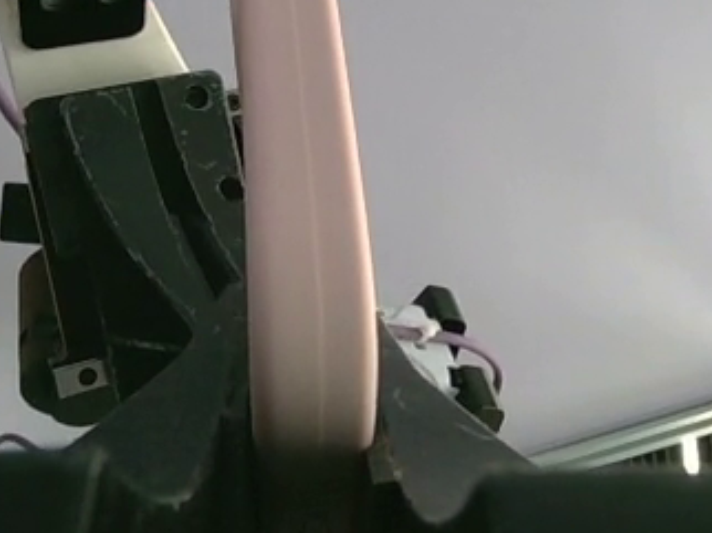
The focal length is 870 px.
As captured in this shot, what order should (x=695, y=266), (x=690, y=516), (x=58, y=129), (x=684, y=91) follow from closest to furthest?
1. (x=690, y=516)
2. (x=58, y=129)
3. (x=684, y=91)
4. (x=695, y=266)

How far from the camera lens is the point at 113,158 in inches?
9.92

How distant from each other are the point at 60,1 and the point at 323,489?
22.0 cm

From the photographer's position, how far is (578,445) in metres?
1.011

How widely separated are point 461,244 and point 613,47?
25.1 centimetres

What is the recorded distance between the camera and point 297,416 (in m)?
0.085

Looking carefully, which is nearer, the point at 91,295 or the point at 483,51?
the point at 91,295

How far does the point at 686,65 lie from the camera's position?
880mm

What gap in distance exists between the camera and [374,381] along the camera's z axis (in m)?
0.086

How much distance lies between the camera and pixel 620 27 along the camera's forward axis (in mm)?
855

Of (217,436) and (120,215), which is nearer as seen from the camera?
(217,436)

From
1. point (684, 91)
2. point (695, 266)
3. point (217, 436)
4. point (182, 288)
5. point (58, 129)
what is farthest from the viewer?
point (695, 266)

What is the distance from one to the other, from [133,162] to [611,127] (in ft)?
2.377

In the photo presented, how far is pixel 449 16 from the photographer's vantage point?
32.44 inches

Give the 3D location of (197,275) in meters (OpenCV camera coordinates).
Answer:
(-0.044, 0.002, 0.240)

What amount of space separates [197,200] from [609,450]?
849mm

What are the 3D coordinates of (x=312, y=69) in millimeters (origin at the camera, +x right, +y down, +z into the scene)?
(-5, -22, 95)

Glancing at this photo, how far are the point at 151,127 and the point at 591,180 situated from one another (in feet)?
2.332

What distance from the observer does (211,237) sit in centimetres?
25.2

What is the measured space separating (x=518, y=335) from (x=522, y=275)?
0.227 feet

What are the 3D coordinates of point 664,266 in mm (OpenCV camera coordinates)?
(336, -1, 954)

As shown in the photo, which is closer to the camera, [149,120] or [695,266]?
[149,120]

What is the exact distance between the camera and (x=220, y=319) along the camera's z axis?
0.125m
